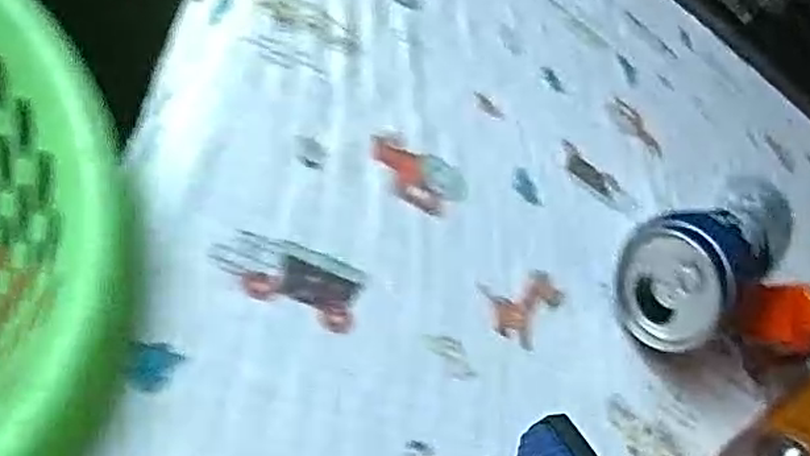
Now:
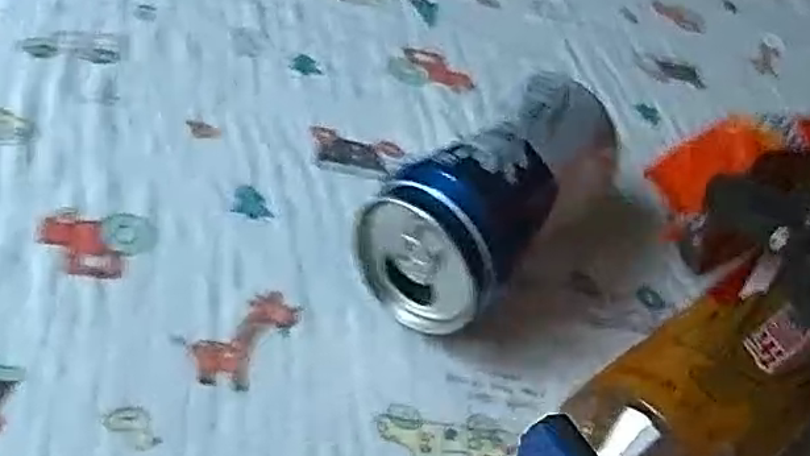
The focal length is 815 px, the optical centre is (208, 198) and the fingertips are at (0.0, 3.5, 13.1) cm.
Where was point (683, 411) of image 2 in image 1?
out of view
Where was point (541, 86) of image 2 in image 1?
[764, 187]
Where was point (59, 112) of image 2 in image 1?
[376, 38]
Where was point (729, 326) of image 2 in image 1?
out of view
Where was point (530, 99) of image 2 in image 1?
[763, 195]
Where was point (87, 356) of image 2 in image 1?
[416, 279]
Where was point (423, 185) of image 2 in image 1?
[700, 230]
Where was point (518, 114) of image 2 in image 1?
[760, 203]
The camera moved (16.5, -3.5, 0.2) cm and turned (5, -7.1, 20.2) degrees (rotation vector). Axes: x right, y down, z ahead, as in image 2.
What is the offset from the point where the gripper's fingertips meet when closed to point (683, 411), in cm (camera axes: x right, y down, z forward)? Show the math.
In image 1: out of view, so can't triangulate
Estimated depth ~ 20.1 cm
Right of the camera ~ 13.8 cm
Down from the camera ~ 6.2 cm
From the fingertips = (right, down, depth) - fingertips = (13.8, 6.2, 20.1) - (0.0, 3.5, 13.1) = (13.8, 2.7, 7.0) cm
Would closing now pinch that exact spot? no
